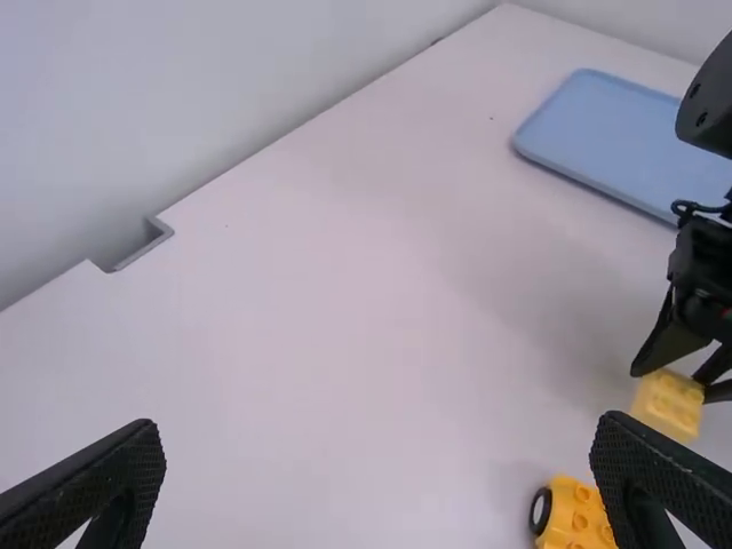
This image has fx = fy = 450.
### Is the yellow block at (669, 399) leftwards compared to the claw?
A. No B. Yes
A

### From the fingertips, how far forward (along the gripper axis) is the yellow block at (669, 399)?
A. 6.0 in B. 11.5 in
A

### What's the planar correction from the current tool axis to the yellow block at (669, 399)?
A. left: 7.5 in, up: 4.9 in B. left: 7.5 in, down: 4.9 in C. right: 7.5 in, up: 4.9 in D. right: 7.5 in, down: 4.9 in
D

